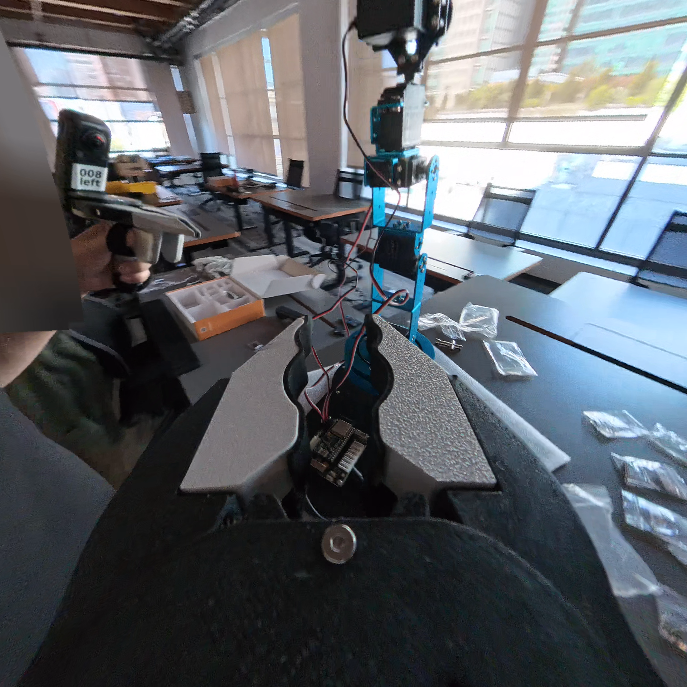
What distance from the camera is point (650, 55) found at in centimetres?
219.1

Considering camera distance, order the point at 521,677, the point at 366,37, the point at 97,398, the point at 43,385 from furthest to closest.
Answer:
the point at 97,398, the point at 43,385, the point at 366,37, the point at 521,677

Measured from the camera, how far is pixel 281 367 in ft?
0.322

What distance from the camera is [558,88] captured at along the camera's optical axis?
264.5 centimetres

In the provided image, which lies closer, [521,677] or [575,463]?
[521,677]

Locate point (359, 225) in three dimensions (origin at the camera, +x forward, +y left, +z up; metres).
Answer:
(3.089, -0.171, 1.263)

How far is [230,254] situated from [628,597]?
4.288 metres

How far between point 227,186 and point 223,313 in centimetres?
359.5

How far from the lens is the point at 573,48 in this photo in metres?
2.479

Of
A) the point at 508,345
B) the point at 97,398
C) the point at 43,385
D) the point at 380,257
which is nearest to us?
the point at 380,257

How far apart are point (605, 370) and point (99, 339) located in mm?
1493

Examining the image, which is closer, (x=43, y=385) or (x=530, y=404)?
(x=530, y=404)

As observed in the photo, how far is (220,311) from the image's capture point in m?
1.190

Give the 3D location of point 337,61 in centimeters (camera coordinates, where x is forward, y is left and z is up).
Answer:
(396.8, 8.1, 388.9)

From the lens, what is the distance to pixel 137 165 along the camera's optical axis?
3529 mm

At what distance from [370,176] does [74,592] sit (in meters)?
0.290

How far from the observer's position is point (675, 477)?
0.326m

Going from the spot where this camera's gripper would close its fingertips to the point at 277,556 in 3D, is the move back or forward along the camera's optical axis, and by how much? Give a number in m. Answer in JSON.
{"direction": "back", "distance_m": 0.105}

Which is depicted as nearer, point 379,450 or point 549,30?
point 379,450

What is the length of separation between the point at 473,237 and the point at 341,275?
1.269 meters

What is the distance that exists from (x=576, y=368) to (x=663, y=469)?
0.582ft

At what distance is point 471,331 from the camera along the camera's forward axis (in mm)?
556

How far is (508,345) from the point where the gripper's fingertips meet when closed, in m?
0.478

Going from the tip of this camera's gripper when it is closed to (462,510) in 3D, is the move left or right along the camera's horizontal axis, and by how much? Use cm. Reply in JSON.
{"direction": "right", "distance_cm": 2.6}

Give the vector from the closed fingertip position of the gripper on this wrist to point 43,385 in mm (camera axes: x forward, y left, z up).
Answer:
(777, 968, -150)

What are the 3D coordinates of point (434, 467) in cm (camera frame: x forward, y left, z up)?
(6.7, -2.1, -2.9)

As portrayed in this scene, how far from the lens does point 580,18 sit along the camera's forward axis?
2.380 metres
